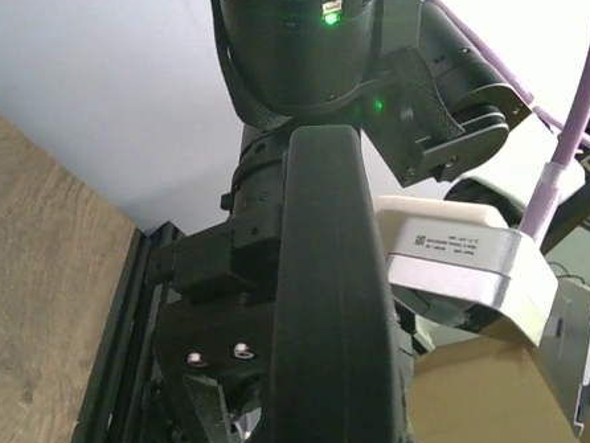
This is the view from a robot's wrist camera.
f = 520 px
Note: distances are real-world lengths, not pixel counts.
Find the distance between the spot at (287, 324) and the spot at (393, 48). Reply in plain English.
As the crow flies, the spot at (287, 324) to the spot at (393, 48) is 0.19 m.
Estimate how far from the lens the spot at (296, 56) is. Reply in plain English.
The image puts the spot at (296, 56) at a depth of 0.19 m.
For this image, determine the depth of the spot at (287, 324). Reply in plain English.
In this image, the depth of the spot at (287, 324) is roughly 0.05 m.
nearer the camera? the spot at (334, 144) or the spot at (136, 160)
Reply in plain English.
Out of the spot at (334, 144) and the spot at (136, 160), closest to the camera is the spot at (334, 144).
